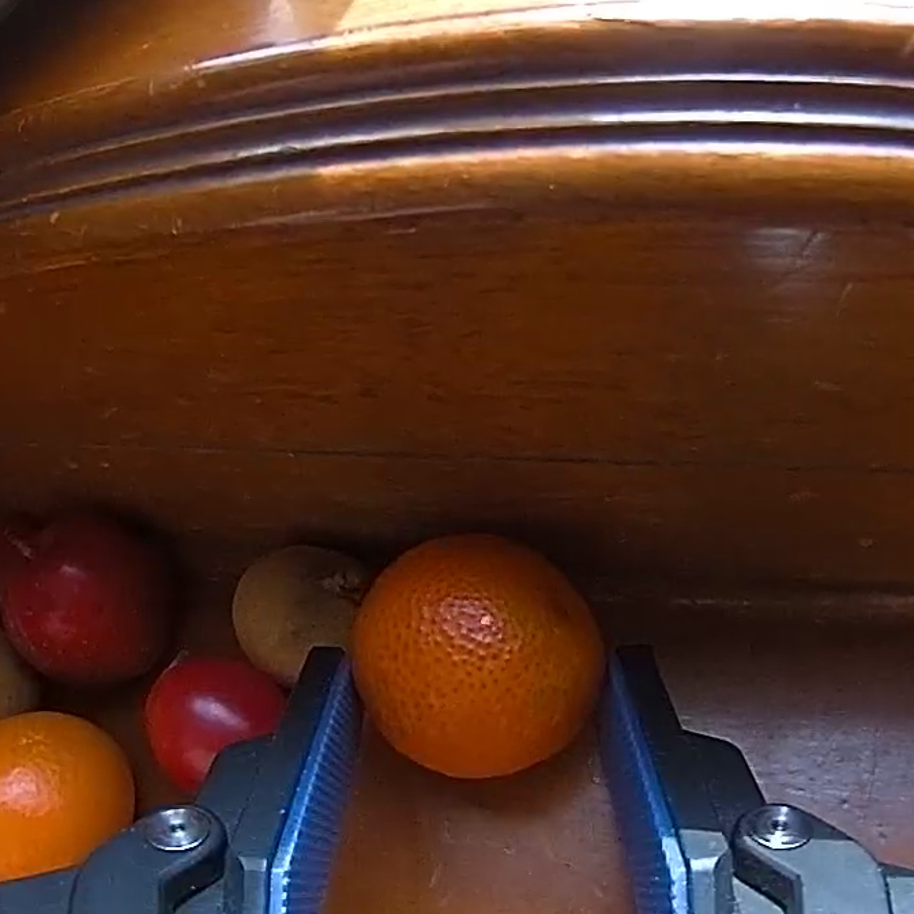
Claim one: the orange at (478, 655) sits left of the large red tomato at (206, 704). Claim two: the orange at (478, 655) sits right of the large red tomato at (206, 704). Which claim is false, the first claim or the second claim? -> The first claim
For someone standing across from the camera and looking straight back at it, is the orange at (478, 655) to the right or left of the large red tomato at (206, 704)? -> Left
